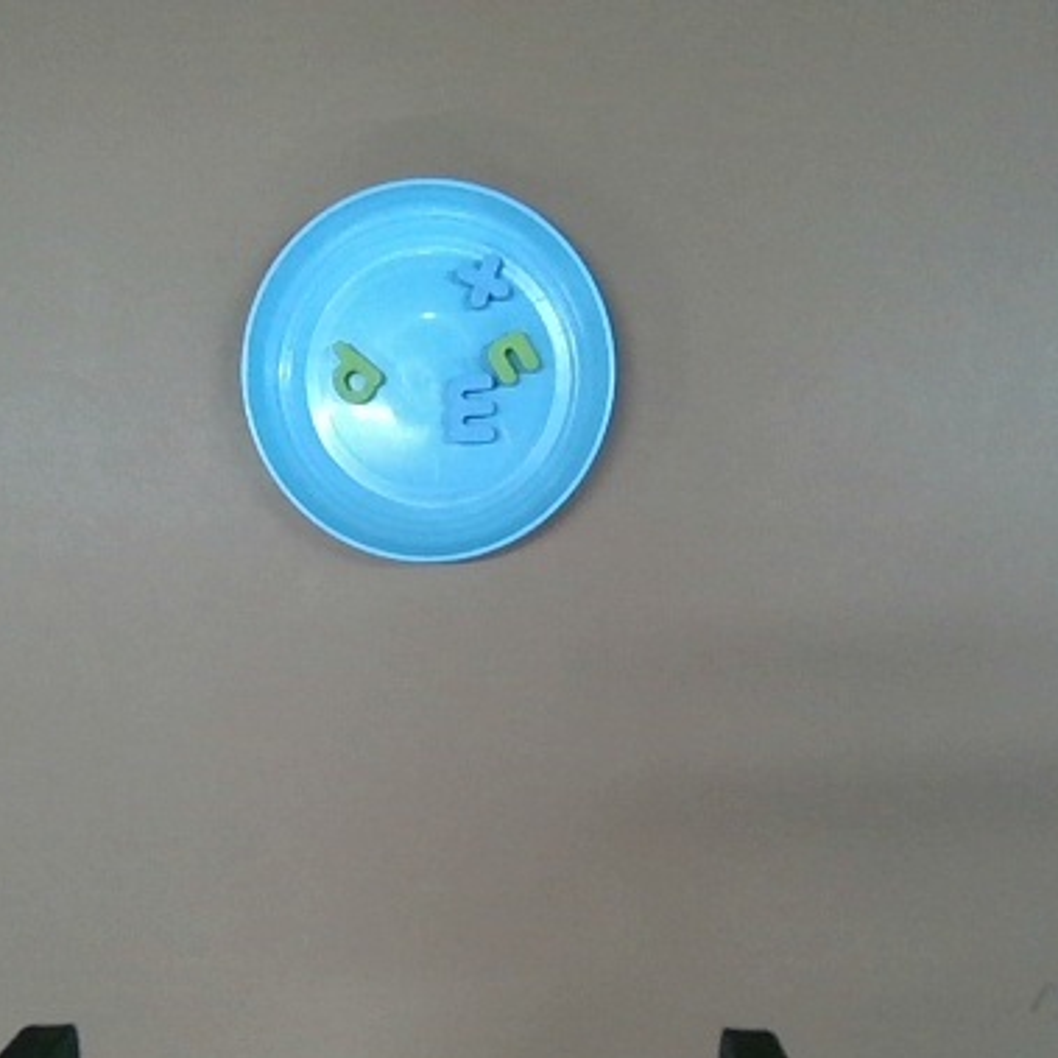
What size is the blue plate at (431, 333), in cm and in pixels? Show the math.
True size ≈ 19.8 cm
Opposite edges: (428, 180), (428, 559)
Size in pixels = 559 - 180 = 379 px
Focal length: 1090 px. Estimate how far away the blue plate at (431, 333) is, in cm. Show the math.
Distance from the camera = focal length · true size / size in pixels = 1090 · 19.8 / 379 = 56.9 cm
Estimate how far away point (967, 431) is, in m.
0.595
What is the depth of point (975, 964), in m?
0.638
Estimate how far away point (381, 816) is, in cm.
63.4
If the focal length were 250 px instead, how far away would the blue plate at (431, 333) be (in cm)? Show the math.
Distance from the camera = focal length · true size / size in pixels = 250 · 19.8 / 379 = 13.1 cm
